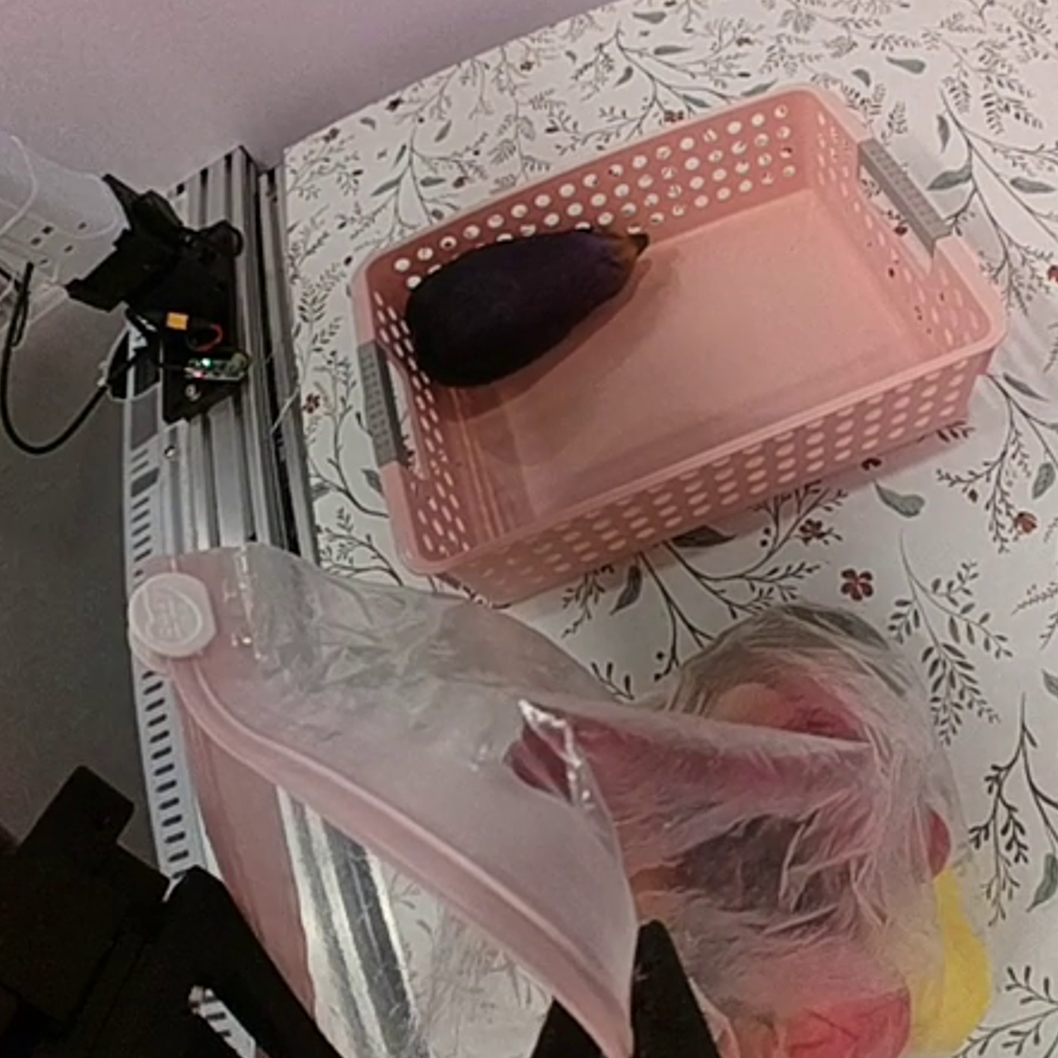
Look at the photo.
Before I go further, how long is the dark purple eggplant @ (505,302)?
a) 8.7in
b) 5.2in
b)

